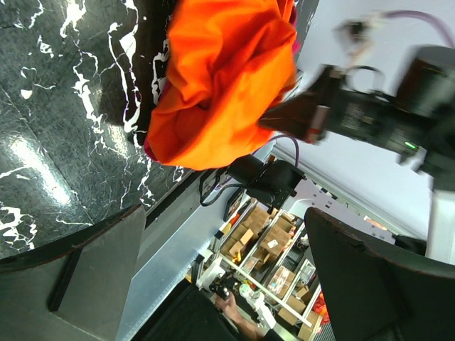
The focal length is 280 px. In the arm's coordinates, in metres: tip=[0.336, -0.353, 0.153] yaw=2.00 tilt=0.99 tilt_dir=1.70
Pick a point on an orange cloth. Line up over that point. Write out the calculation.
Orange cloth: at (231, 67)
Going straight down, the gripper lands at: (57, 94)
Error right in the picture ≈ 0.118 m
Error up in the picture ≈ -0.035 m (measured in the arm's xy plane; from this camera angle, the point appears above the landing spot)
Picture right, in the arm's axes = (cos(yaw), sin(yaw)) = (cos(2.00), sin(2.00)) = (-0.416, 0.909)
Picture up, in the arm's axes = (-sin(yaw), cos(yaw)) = (-0.909, -0.416)
Move = error right × picture right + error up × picture up = 0.118 × (-0.416, 0.909) + (-0.035) × (-0.909, -0.416) = (-0.017, 0.122) m
Goal = tip + move = (0.336, -0.353) + (-0.017, 0.122) = (0.319, -0.231) m
Distance to move = √((-0.017)² + 0.122²) = 0.123 m
Lined up to begin with (within 0.02 m)? 0.123 ≥ 0.02, so no
